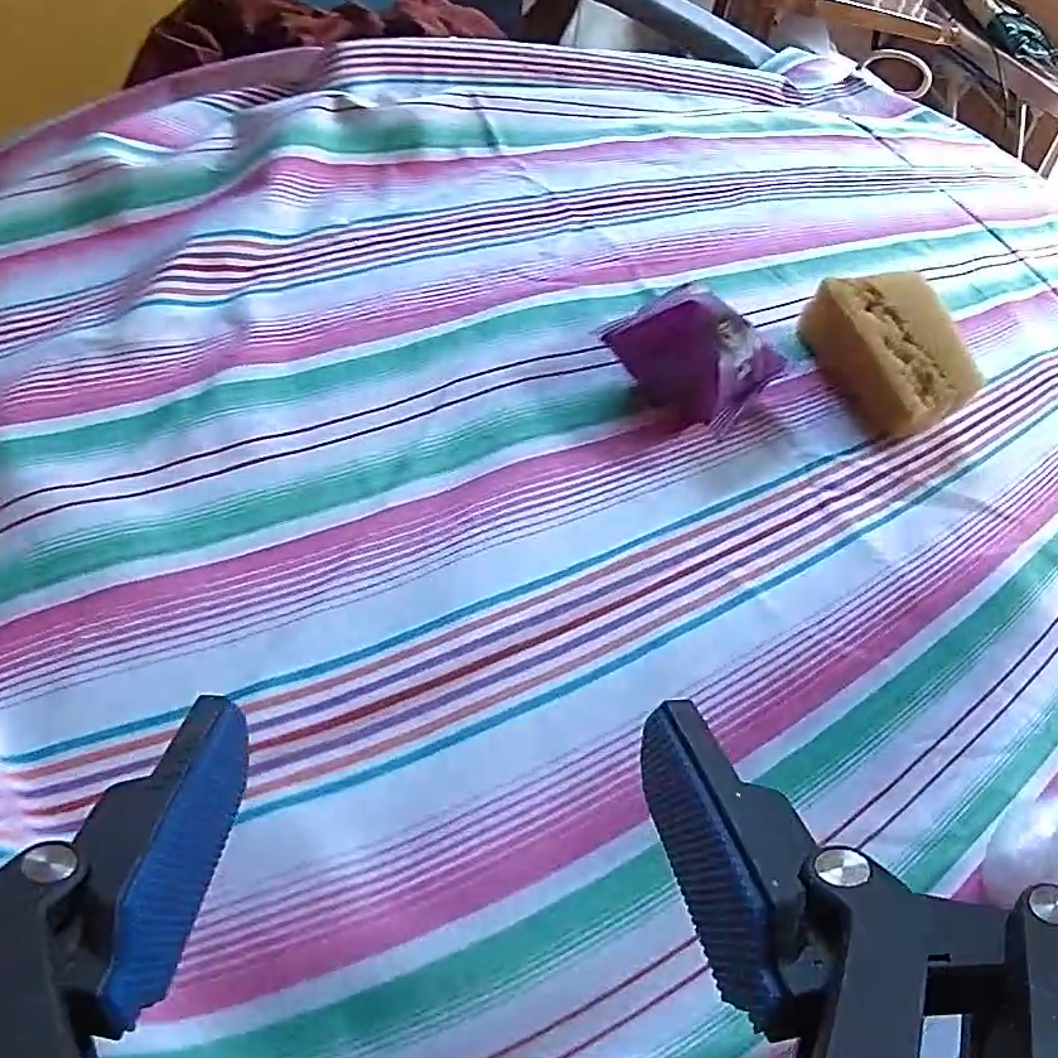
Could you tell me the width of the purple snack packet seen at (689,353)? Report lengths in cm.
4.7
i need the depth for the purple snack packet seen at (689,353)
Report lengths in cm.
24.8
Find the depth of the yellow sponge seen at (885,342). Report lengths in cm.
26.4
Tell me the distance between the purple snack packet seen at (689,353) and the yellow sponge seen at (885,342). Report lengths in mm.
93
